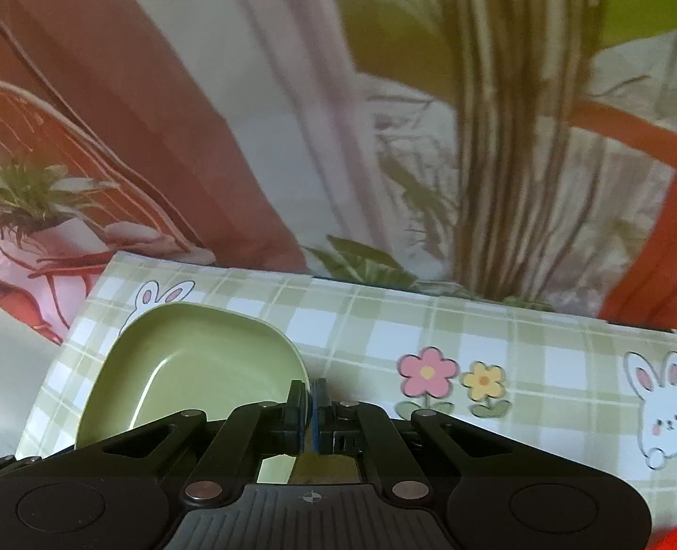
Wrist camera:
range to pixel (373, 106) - 0.18 metres
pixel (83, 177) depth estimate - 0.26 metres
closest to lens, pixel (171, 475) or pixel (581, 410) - pixel (171, 475)
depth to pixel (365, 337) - 0.26 metres
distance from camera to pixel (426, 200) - 0.23 metres
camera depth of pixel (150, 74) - 0.17 metres
